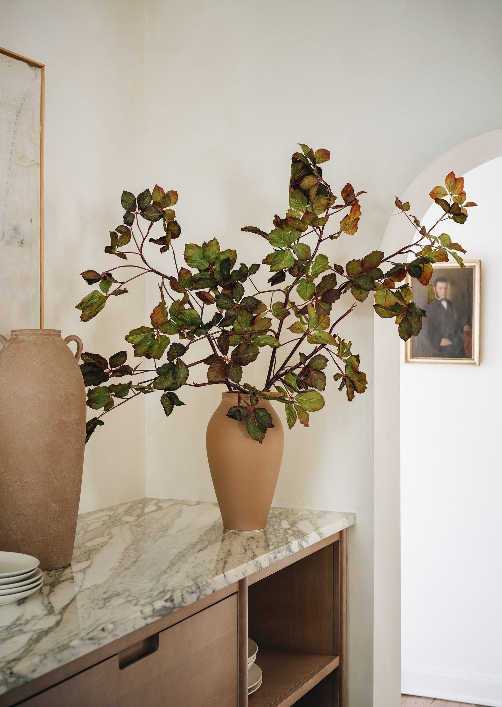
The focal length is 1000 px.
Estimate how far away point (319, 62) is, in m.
2.66
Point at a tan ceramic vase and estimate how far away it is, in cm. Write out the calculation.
Pixel: (243, 466)
Edges: (236, 394), (248, 529)
Size in pixels = √((248 - 236)² + (529 - 394)²) = 136 px
Real size ≈ 32.4 cm
Depth = focal length × real size / size in pixels = 1000 × 32.4 / 136 = 238.2 cm
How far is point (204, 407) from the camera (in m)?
2.76
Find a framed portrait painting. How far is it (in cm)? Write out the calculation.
Pixel: (448, 316)
Edges: (437, 363), (465, 261)
Size in pixels = √((465 - 437)² + (363 - 261)²) = 106 px
Real size ≈ 39.2 cm
Depth = focal length × real size / size in pixels = 1000 × 39.2 / 106 = 369.8 cm
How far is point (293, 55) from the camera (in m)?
2.68
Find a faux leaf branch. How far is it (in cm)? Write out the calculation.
Pixel: (258, 311)
Edges: (82, 356), (464, 220)
Size in pixels = √((464 - 82)² + (356 - 220)²) = 405 px
Real size ≈ 95.8 cm
Depth = focal length × real size / size in pixels = 1000 × 95.8 / 405 = 236.5 cm
